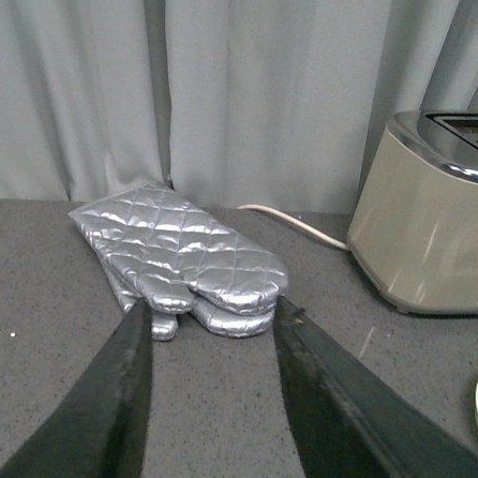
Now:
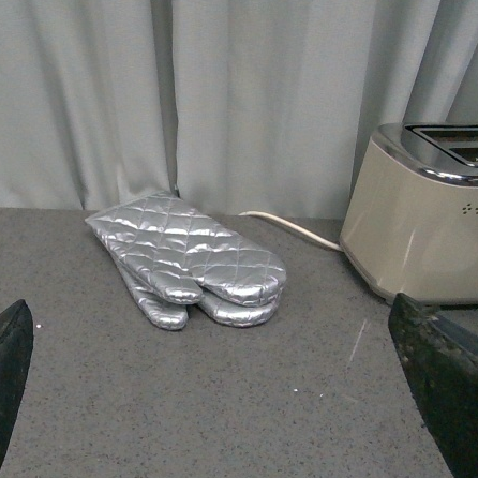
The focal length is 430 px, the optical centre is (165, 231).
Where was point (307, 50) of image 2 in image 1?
[316, 27]
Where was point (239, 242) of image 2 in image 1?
[237, 241]
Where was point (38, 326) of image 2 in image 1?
[12, 334]
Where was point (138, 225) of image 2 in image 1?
[127, 220]
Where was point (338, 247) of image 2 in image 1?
[344, 245]
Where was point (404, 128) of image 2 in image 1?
[424, 116]
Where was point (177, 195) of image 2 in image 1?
[170, 186]
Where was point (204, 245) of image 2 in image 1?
[198, 244]
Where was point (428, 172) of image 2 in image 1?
[452, 168]
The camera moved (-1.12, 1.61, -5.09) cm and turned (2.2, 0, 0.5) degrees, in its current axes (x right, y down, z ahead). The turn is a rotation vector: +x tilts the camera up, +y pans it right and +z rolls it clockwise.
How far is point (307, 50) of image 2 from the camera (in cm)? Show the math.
Match in image 1: (316, 27)
Lens distortion: small
Without the rotation = (316, 27) rotated by (-2.2, 0, -0.5) degrees = (312, 46)
Shift in x = 312 - 307 = 5 px, too small to triangulate
Depth by eye ≈ 54.5 cm
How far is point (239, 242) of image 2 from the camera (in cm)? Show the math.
Match in image 1: (237, 241)
Lens distortion: small
Without the rotation = (237, 241) rotated by (-2.2, 0, -0.5) degrees = (237, 257)
Shift in y = 257 - 242 = 15 px
Pixels from centre = 257 - 231 = 26 px
Depth = (focal length × move down - pixels from centre × move ahead) / shift = (430 × 1.61 - 26 × (-5.09)) / 15 = (692.3 - (-132.34)) / 15 = 824.64 / 15 = 55.0 cm
